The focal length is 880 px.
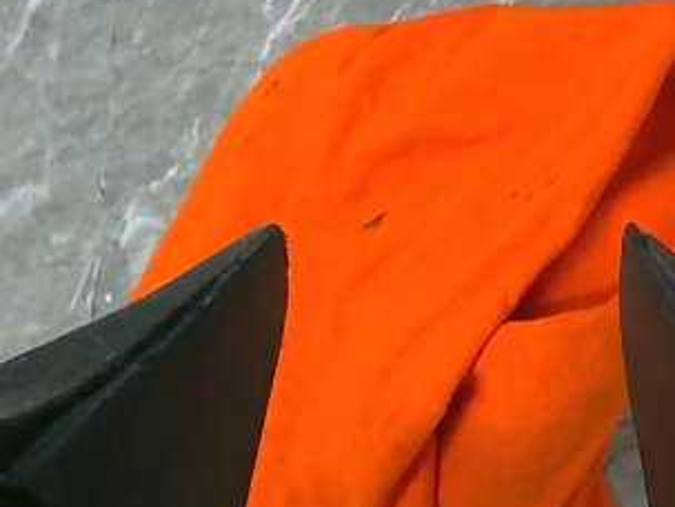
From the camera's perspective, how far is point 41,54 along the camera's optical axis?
47.4 centimetres

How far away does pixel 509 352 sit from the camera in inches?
10.62

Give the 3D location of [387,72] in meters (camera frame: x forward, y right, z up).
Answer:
(0.340, 0.020, 0.071)

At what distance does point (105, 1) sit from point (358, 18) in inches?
5.80

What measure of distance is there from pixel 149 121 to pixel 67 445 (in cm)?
37.2

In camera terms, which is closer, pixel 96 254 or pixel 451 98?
pixel 451 98

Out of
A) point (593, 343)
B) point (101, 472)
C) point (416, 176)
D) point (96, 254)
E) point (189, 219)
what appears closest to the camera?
point (101, 472)

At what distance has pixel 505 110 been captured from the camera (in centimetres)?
31.0

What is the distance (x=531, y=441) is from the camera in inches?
10.78

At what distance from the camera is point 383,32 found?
1.143 feet

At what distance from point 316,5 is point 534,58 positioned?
13.3 centimetres

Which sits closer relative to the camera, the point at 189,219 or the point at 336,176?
the point at 336,176

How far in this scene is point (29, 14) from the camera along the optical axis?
0.48 meters

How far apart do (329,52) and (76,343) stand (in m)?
0.28

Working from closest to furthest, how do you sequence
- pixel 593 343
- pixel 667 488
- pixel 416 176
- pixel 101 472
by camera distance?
pixel 101 472 < pixel 667 488 < pixel 593 343 < pixel 416 176

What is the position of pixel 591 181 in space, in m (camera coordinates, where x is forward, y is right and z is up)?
(0.264, 0.079, 0.022)

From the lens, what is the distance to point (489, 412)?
0.908 feet

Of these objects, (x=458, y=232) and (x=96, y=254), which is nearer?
(x=458, y=232)

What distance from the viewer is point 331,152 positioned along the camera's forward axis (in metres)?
0.36

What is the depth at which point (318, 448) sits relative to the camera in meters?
0.36

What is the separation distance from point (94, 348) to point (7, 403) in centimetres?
1.7

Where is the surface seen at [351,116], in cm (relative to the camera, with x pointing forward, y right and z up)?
(34.8, 0.6, 5.4)

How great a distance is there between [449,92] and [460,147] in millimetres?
21
